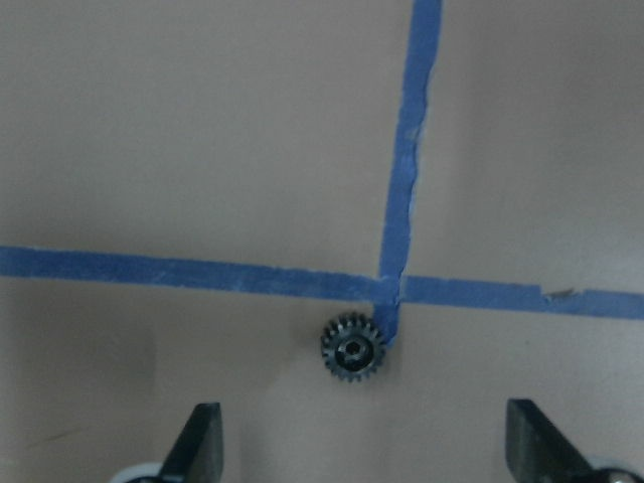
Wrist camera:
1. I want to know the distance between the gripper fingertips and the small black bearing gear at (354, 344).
2.3 cm
